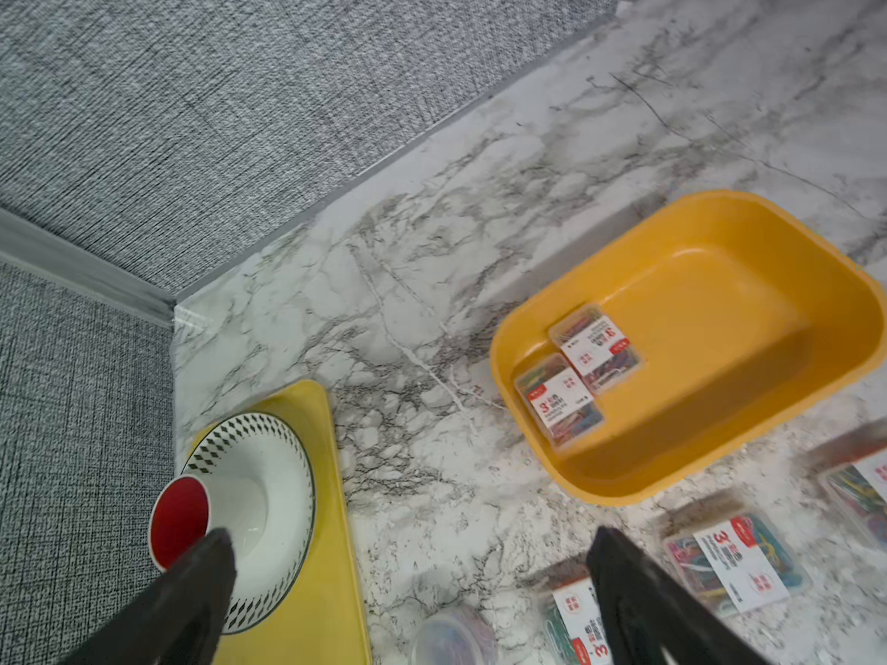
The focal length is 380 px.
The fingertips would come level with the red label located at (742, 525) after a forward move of 11.7 cm.
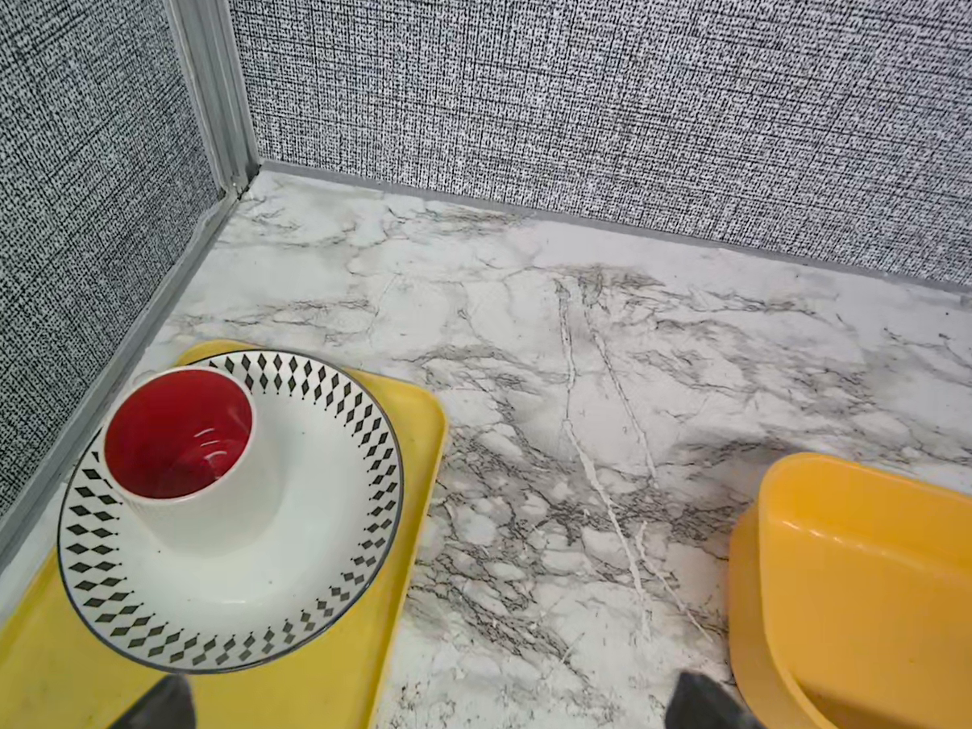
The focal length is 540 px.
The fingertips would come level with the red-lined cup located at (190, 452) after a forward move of 22.3 cm.
